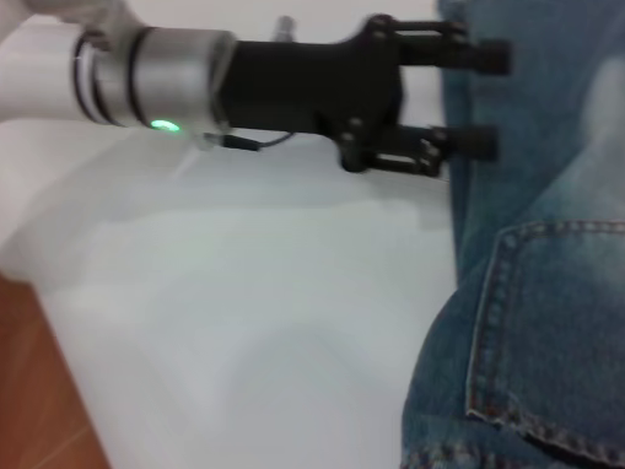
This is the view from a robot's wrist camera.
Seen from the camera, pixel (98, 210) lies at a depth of 22in.
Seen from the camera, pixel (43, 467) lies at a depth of 55in.
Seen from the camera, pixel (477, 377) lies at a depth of 13in.
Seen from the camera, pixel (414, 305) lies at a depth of 15in.
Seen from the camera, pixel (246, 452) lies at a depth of 14in.
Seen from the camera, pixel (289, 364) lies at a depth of 15in.
